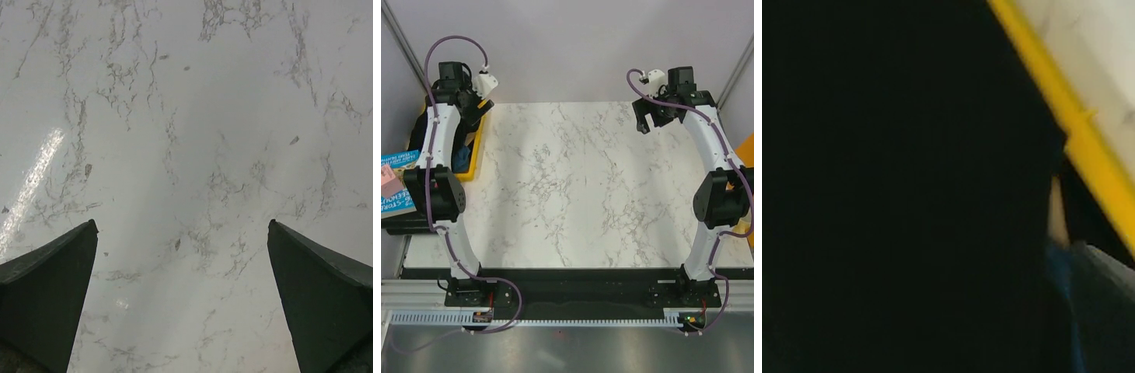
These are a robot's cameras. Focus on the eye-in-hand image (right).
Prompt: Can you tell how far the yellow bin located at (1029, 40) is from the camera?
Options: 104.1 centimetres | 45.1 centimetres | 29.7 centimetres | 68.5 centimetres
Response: 29.7 centimetres

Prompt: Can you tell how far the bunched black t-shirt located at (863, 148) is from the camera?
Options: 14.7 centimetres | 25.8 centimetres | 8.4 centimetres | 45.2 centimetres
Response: 25.8 centimetres

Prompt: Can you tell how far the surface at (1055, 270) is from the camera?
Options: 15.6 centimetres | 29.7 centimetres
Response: 29.7 centimetres

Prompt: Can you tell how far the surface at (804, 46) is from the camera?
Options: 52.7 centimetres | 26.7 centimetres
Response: 26.7 centimetres

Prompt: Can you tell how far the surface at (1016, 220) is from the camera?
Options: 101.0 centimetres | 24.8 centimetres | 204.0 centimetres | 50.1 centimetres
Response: 24.8 centimetres

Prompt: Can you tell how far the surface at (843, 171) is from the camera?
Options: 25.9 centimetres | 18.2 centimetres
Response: 25.9 centimetres

